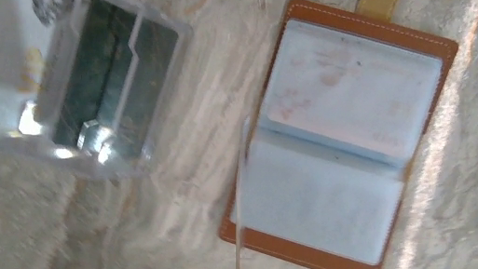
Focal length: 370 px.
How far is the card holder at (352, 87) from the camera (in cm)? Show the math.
Actual size ~ 15.7 cm
Opposite edges: (296, 262), (374, 20)
Apparent size = sqrt((374 - 296)**2 + (262 - 20)**2) = 254 px
Depth = focal length * actual size / apparent size = 370 * 15.7 / 254 = 22.9 cm
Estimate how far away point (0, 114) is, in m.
0.200
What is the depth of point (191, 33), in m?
0.237
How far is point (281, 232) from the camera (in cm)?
23.3
